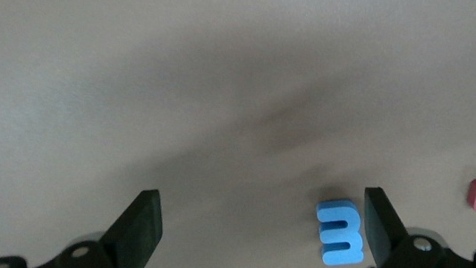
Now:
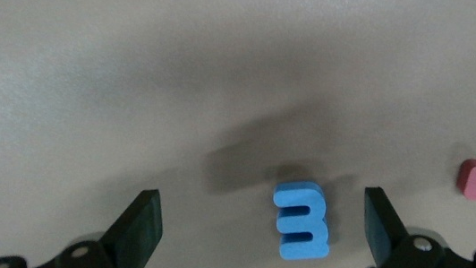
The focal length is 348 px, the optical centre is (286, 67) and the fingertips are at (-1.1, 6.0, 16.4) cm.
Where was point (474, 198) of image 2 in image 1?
out of view
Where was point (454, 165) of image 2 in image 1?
[464, 183]
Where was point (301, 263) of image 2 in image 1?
out of view
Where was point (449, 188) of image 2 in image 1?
[461, 203]
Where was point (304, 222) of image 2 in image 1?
[343, 234]
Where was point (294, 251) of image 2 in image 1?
[335, 258]
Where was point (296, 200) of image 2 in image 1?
[336, 216]
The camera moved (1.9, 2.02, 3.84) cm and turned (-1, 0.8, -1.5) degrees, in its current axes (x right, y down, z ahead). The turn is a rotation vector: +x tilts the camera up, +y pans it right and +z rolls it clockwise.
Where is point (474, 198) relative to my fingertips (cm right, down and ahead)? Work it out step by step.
Match in image 1: out of view, so can't triangulate
Estimated depth ≈ 16.0 cm
Right of the camera ≈ 8.8 cm
Down from the camera ≈ 6.1 cm
From the fingertips = (right, down, depth) - fingertips = (8.8, 6.1, 16.0) - (-1.1, 6.0, 16.4) = (9.9, 0.1, -0.4) cm
Would the fingertips close on that exact spot? no
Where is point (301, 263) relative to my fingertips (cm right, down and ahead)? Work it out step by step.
Match in image 1: out of view, so can't triangulate
Estimated depth ≈ 17.7 cm
Right of the camera = (x - centre x) · depth / focal length = (301 - 286) · 17.7 / 348 = 0.8 cm
Down from the camera = (y - centre y) · depth / focal length = (263 - 67) · 17.7 / 348 = 10.0 cm
From the fingertips = (right, down, depth) - fingertips = (0.8, 10.0, 17.7) - (-1.1, 6.0, 16.4) = (1.9, 4.0, 1.3) cm
Would the fingertips close on that exact spot? no
